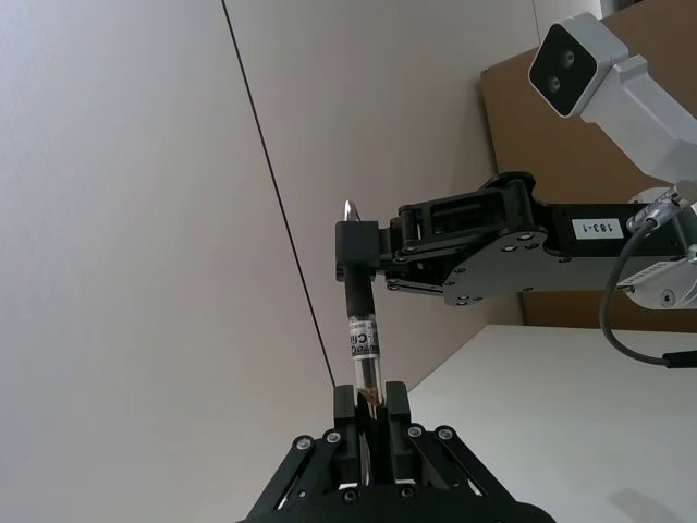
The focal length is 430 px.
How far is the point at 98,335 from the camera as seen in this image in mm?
386

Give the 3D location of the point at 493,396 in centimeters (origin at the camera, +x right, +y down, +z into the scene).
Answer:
(21.0, 20.6, 62.4)

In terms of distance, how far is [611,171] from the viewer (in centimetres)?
75.8

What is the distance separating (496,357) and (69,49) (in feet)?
2.354

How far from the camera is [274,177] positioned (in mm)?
535

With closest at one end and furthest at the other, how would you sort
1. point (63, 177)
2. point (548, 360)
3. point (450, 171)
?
1. point (63, 177)
2. point (548, 360)
3. point (450, 171)

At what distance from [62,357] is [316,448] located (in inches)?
12.64

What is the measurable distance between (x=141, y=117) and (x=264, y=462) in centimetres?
40.0

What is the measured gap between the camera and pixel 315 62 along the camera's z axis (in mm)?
592

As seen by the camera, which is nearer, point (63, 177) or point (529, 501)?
point (63, 177)

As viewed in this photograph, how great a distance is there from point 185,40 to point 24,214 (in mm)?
245

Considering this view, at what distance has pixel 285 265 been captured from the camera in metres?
0.539

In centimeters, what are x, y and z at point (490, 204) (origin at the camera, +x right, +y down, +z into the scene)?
(5.7, -2.1, 17.5)

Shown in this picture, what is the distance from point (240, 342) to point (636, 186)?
2.305ft

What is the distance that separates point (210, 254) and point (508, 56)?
2.988ft

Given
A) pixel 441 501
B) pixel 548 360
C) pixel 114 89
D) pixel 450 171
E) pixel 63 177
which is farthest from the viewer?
pixel 450 171

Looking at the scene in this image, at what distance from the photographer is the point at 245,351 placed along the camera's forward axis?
0.491 meters

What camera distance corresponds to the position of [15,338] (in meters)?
0.344

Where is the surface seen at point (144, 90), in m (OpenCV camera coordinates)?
(-0.207, -0.165, 0.429)

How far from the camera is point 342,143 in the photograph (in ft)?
2.031

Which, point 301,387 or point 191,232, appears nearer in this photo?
point 191,232

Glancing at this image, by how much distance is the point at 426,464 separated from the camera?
14.0cm

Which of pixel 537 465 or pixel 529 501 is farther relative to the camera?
pixel 537 465
